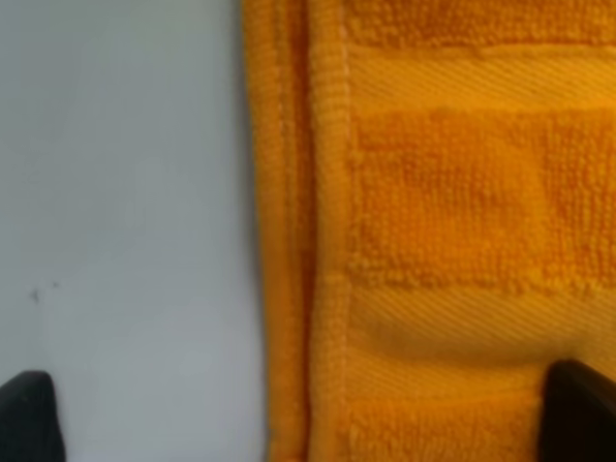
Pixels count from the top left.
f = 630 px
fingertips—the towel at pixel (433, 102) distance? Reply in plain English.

The towel at pixel (433, 102) is located 56 millimetres from the end effector's fingertips.

